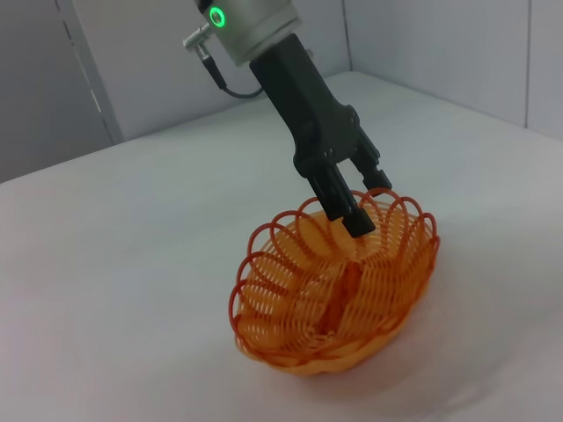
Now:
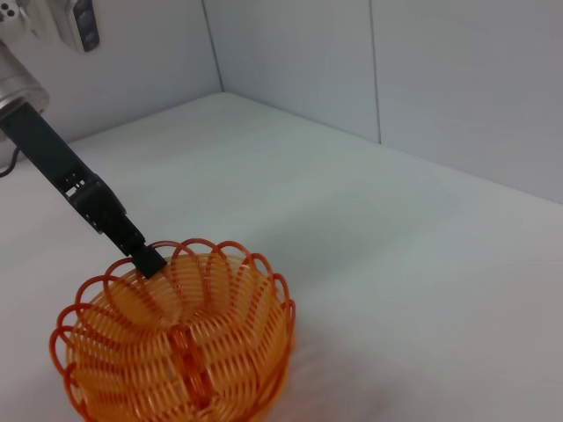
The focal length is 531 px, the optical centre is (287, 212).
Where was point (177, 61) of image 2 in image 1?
[312, 39]
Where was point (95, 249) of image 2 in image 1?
[234, 214]
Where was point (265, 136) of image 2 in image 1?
[398, 117]
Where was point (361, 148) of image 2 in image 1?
[506, 132]
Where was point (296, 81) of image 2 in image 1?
[436, 60]
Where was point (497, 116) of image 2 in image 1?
out of view
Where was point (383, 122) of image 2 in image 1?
[534, 106]
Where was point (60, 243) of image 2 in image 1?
[202, 207]
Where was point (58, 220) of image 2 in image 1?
[200, 185]
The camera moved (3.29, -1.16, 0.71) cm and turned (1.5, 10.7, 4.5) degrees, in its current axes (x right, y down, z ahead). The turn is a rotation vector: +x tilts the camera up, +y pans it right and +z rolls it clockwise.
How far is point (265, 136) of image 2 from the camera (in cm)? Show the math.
Match in image 1: (398, 117)
Lens distortion: small
Without the rotation = (398, 117) rotated by (-1.5, -10.7, -4.5) degrees = (290, 129)
Shift in x = 290 - 265 = 25 px
Pixels from centre = 290 - 287 = 3 px
Depth = (focal length * move right - pixels from centre * move ahead) / shift = (531 * 3.29 - 3 * 0.71) / 25 = (1746.99 - 2.13) / 25 = 1744.86 / 25 = 69.8 cm
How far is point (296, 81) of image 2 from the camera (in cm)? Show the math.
Match in image 1: (436, 60)
Lens distortion: small
Without the rotation = (436, 60) rotated by (-1.5, -10.7, -4.5) degrees = (321, 73)
Shift in x = 321 - 296 = 25 px
Pixels from centre = 321 - 287 = 34 px
Depth = (focal length * move right - pixels from centre * move ahead) / shift = (531 * 3.29 - 34 * 0.71) / 25 = (1746.99 - 24.14) / 25 = 1722.85 / 25 = 68.9 cm
